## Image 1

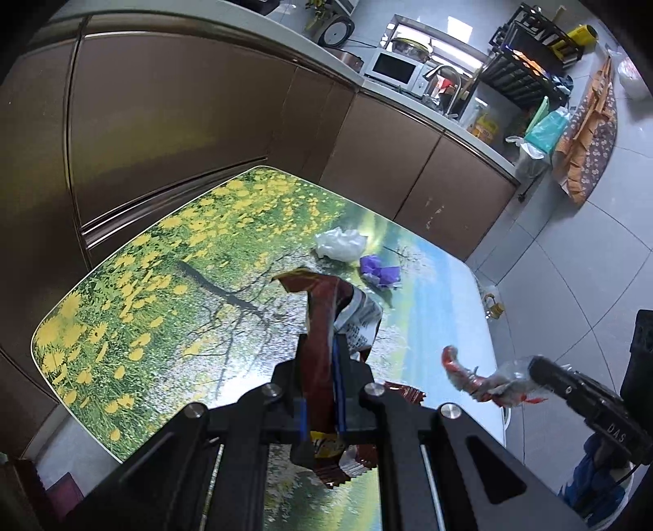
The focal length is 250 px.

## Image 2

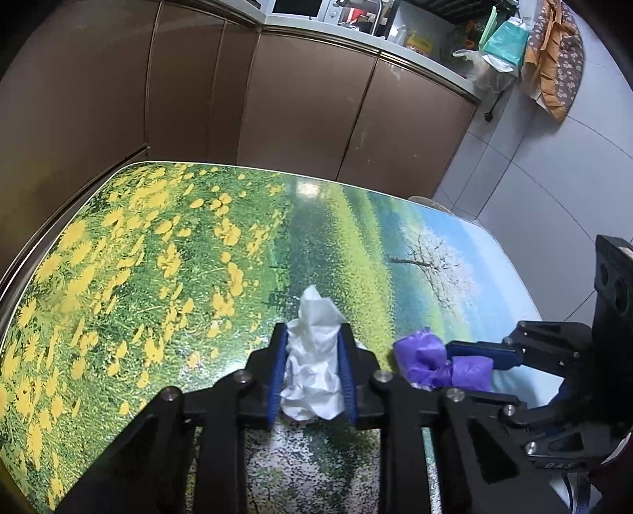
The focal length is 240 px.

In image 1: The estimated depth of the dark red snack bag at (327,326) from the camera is 4.2 inches.
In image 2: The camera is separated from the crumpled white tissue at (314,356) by 4.1 inches.
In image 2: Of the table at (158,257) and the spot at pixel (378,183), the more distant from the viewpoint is the spot at pixel (378,183).
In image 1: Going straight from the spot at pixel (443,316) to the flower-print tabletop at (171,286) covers 15.6 inches.
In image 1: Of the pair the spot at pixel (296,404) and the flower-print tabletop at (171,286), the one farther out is the flower-print tabletop at (171,286).
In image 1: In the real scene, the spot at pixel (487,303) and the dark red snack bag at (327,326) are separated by 36.4 inches, point to point.
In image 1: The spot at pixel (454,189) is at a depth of 41.2 inches.
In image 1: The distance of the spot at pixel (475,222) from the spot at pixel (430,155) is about 16.0 inches.
